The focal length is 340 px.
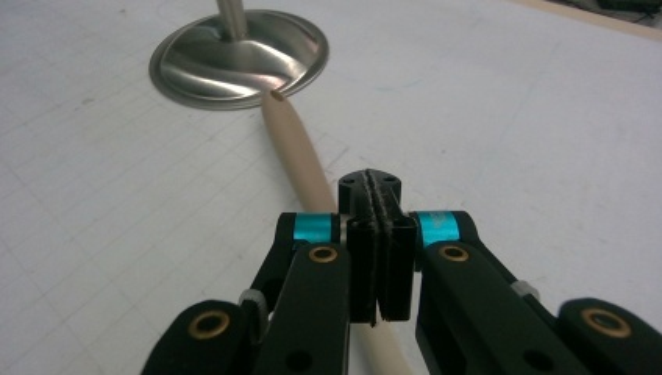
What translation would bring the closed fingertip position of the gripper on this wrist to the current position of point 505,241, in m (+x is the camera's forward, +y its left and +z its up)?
(0.060, -0.080, -0.021)

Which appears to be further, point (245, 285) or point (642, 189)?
point (642, 189)

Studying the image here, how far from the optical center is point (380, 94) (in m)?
0.248

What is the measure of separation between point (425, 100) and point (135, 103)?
0.211 meters

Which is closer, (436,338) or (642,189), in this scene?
(436,338)

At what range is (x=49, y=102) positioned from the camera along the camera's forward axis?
249mm

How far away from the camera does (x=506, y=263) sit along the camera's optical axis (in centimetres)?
16.6

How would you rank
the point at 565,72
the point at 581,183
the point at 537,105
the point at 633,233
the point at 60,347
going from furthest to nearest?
the point at 565,72 → the point at 537,105 → the point at 581,183 → the point at 633,233 → the point at 60,347

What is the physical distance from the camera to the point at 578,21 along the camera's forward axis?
0.308 metres

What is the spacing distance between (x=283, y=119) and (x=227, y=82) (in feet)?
0.218

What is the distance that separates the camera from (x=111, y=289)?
16.1 cm

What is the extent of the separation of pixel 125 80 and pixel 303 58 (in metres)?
0.141

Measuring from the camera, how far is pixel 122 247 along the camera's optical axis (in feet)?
0.573

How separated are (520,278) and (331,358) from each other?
0.481 ft

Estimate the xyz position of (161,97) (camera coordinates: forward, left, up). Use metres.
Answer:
(0.250, 0.125, 0.066)

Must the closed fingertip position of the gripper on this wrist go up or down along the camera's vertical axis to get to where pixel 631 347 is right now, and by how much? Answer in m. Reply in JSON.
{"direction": "down", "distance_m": 0.017}

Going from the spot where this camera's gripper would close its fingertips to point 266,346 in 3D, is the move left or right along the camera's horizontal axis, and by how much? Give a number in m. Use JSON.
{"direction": "left", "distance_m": 0.018}

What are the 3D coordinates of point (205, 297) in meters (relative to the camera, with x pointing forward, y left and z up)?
(0.158, 0.058, -0.052)

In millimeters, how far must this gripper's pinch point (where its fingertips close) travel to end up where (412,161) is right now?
106

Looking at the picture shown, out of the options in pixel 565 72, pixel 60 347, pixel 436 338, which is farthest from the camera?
pixel 565 72

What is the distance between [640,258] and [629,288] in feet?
0.065

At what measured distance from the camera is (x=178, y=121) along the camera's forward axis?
0.767 feet

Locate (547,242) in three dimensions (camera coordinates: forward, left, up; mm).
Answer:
(171, -110, -28)

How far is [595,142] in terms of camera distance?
214 millimetres

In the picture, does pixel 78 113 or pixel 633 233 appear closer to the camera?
pixel 633 233

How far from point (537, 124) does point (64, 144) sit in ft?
1.032

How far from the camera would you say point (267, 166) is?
20.7 centimetres
